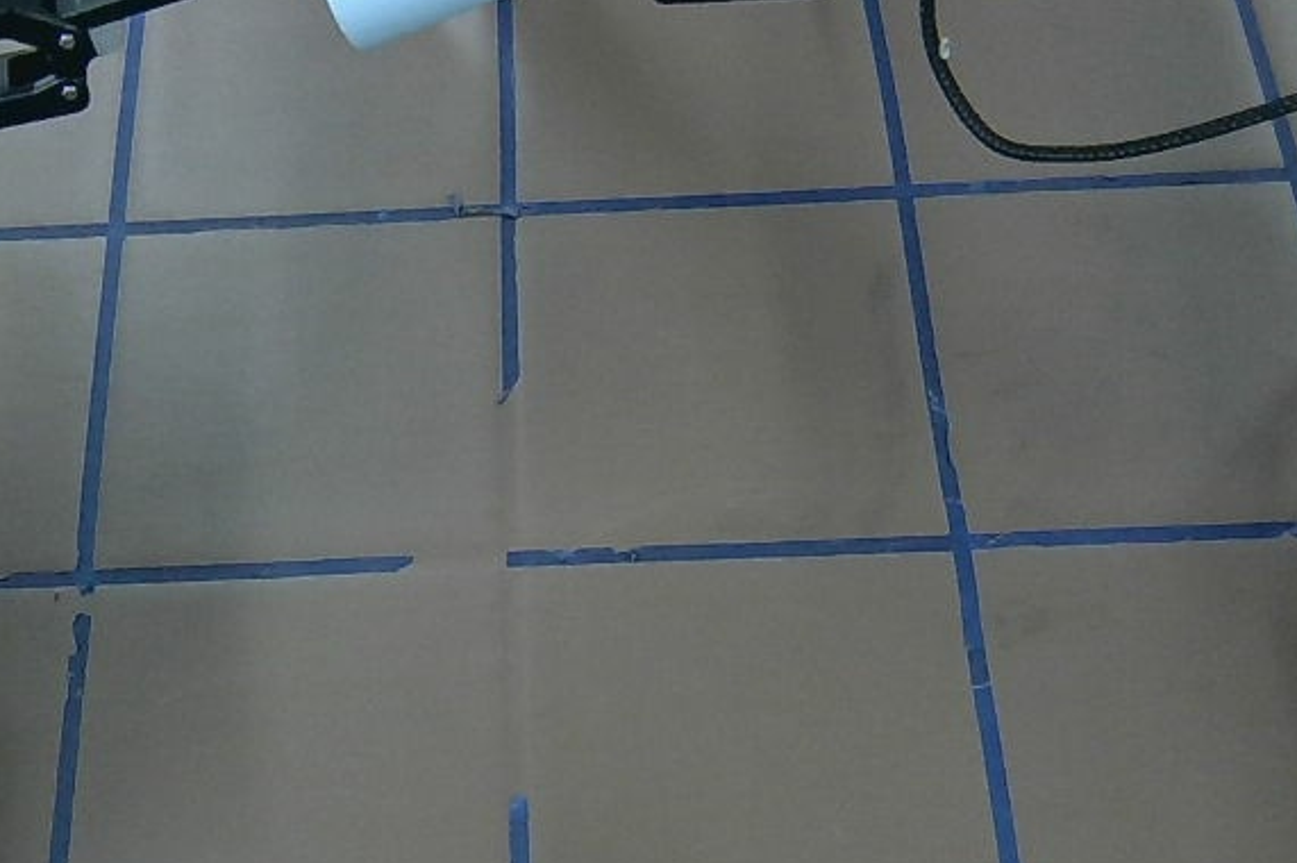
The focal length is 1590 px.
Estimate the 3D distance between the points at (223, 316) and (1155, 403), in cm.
54.5
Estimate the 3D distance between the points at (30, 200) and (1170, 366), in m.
0.695
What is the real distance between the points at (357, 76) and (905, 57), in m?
0.353
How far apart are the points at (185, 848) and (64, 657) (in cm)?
13.1
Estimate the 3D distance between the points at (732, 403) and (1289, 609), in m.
0.317
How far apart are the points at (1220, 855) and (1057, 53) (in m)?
0.518
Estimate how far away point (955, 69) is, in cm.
99.4
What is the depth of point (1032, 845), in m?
0.802
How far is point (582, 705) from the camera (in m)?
0.843
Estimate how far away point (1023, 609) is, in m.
0.858
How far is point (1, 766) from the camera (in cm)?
85.4
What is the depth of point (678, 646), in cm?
86.1
